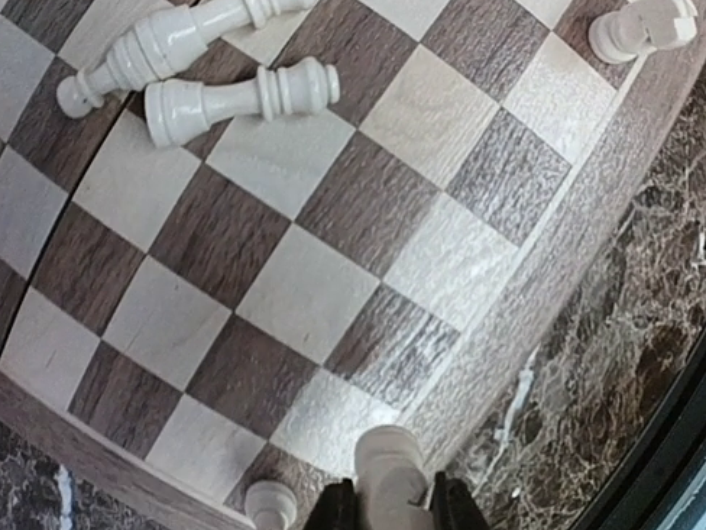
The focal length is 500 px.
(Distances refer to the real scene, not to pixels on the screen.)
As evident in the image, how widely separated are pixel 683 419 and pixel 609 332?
7.2 centimetres

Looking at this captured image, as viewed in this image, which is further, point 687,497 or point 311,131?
point 687,497

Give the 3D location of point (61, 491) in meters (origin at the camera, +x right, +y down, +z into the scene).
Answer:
(-0.124, 0.096, 0.171)

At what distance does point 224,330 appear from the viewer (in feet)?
0.454

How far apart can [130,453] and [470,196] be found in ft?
0.438

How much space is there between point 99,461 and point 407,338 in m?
0.110

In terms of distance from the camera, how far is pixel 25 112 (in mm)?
121

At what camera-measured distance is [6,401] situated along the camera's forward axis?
0.136 metres

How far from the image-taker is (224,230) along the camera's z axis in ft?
0.436

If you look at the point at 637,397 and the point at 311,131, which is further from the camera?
the point at 637,397

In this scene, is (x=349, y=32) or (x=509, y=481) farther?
(x=509, y=481)

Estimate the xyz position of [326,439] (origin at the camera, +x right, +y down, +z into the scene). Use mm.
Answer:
(-9, 54, 148)

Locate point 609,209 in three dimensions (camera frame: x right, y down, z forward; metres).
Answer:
(0.082, -0.017, 0.143)

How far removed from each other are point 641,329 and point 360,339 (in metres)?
0.122

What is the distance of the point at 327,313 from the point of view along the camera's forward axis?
0.460ft

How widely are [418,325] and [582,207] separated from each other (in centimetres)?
6.2

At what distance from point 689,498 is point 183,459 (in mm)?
243

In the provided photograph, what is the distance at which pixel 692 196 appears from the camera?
17.2 centimetres

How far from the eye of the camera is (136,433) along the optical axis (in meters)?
0.142

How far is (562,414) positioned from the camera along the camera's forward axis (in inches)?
7.20

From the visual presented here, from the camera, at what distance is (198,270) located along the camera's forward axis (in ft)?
0.441
